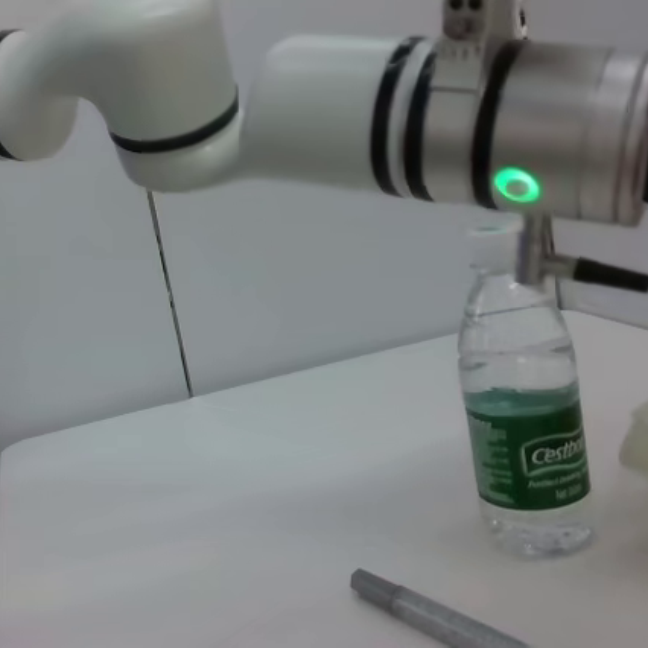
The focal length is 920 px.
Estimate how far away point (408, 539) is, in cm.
54.4
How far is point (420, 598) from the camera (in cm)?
45.3
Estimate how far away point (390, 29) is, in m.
0.908
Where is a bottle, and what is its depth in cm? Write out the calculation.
Location: (519, 381)
Opposite edges: (501, 229), (540, 556)
Span in pixels = √((540 - 501)² + (556 - 229)²) = 329 px
True span ≈ 17.6 cm
Depth = focal length · true span / span in pixels = 920 · 17.6 / 329 = 49.2 cm
